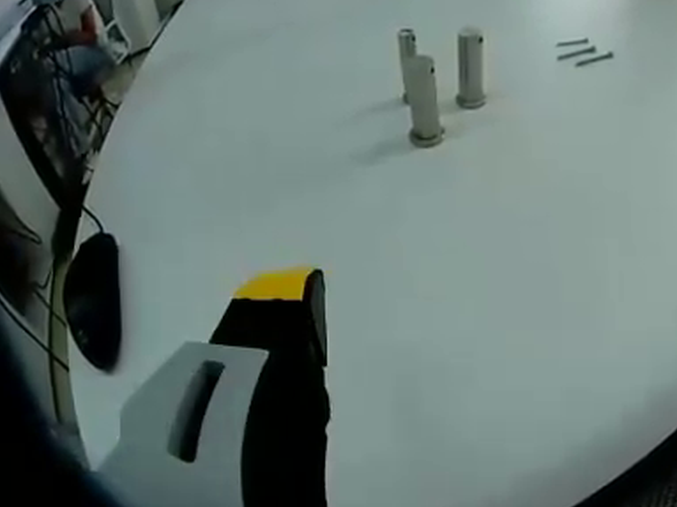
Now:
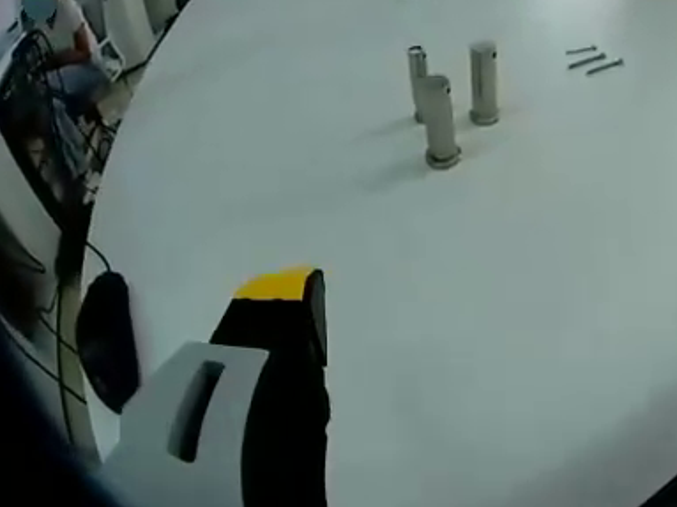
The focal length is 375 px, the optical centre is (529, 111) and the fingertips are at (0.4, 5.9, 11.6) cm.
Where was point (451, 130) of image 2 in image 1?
[435, 111]
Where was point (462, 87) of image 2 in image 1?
[449, 71]
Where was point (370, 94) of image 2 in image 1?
[363, 79]
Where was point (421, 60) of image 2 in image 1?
[410, 43]
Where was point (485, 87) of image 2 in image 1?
[471, 71]
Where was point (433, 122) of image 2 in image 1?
[418, 103]
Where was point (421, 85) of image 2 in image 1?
[408, 67]
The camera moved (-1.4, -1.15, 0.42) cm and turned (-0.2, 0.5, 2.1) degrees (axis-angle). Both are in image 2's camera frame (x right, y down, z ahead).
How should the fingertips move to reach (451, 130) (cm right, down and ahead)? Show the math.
Same point in image 1: (435, 111)
Lens distortion: too large to triangulate
Depth by eye ≈ 24.9 cm
Right of the camera = (x - centre x) × depth / focal length = (451 - 529) × 24.9 / 375 = -5.2 cm
Down from the camera = (y - centre y) × depth / focal length = (130 - 111) × 24.9 / 375 = 1.3 cm
Offset = (right, down, depth) - fingertips = (-5.2, 1.3, 24.9) - (0.4, 5.9, 11.6) = (-5.6, -4.6, 13.3) cm
Between the fingers? no
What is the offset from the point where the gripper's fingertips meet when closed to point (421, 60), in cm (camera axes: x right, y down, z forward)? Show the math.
Same point in image 1: (410, 43)
Lens distortion: too large to triangulate
Depth by eye ≈ 26.6 cm
Right of the camera ≈ -7.9 cm
Down from the camera ≈ -3.7 cm
Offset = (right, down, depth) - fingertips = (-7.9, -3.7, 26.6) - (0.4, 5.9, 11.6) = (-8.3, -9.6, 15.0) cm
Between the fingers? no
